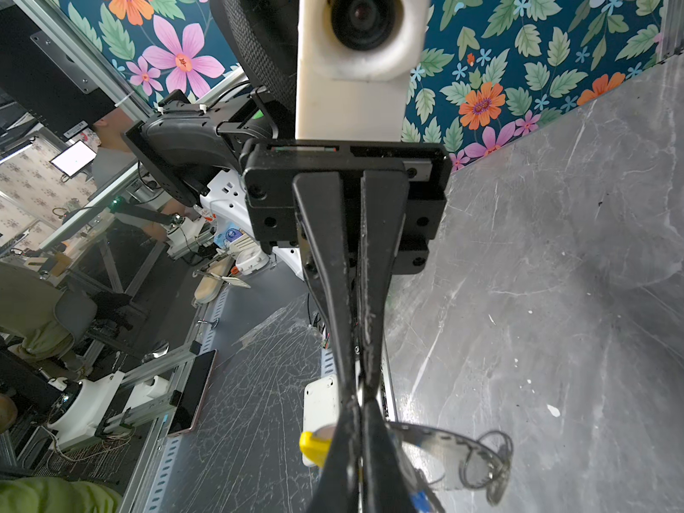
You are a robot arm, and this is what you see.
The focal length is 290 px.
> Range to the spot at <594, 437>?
11.4 inches.
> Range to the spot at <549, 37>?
21.7 inches.
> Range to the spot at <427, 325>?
18.4 inches.
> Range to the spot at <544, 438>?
12.2 inches.
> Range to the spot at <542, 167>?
20.8 inches.
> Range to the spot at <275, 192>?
5.3 inches.
